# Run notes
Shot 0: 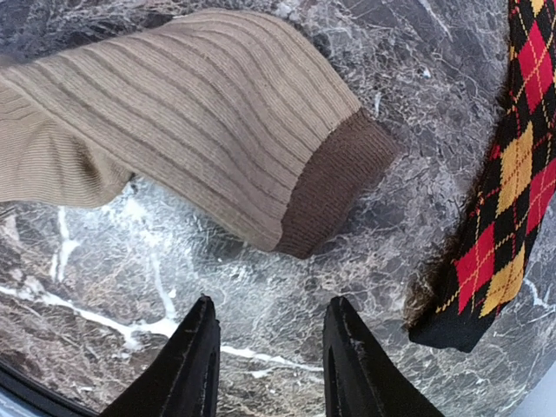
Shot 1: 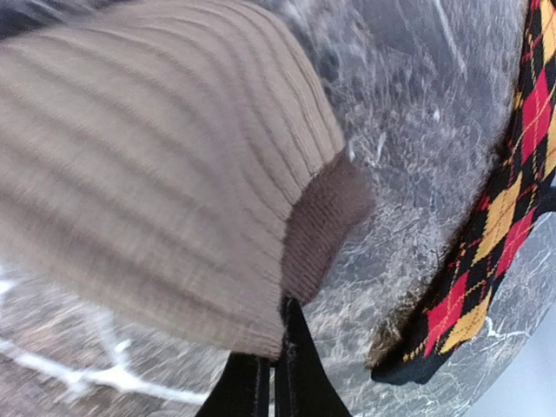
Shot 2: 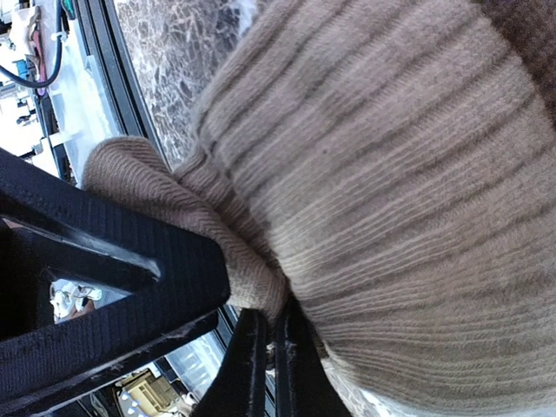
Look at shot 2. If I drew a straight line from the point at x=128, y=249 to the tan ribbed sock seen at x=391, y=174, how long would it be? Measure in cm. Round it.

Close to 5 centimeters.

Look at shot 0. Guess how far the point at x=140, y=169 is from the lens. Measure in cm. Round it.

The camera is 8 centimeters from the point at x=140, y=169.

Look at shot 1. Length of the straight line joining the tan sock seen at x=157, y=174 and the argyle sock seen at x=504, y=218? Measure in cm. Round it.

They're about 17 centimeters apart.

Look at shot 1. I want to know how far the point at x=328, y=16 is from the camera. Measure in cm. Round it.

It's roughly 8 centimeters from the lens.

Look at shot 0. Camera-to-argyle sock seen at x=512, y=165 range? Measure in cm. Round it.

The camera is 13 centimeters from the argyle sock seen at x=512, y=165.

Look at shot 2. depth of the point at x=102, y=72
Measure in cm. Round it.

About 15 centimeters from the camera.

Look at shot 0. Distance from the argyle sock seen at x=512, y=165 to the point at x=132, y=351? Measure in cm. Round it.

roughly 24 centimeters

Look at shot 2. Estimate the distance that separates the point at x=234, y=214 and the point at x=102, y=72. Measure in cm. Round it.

~15 centimeters

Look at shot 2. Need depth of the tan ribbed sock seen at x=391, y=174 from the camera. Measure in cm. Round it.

About 5 centimeters.

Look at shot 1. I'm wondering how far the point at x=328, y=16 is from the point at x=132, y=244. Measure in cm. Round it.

They're about 10 centimeters apart.

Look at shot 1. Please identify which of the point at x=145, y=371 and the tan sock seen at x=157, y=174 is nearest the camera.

The tan sock seen at x=157, y=174 is nearer the lens.

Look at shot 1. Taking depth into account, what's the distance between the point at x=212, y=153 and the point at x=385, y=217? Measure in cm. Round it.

Estimated: 7 centimeters.

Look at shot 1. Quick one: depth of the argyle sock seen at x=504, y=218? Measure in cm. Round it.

About 13 centimeters.

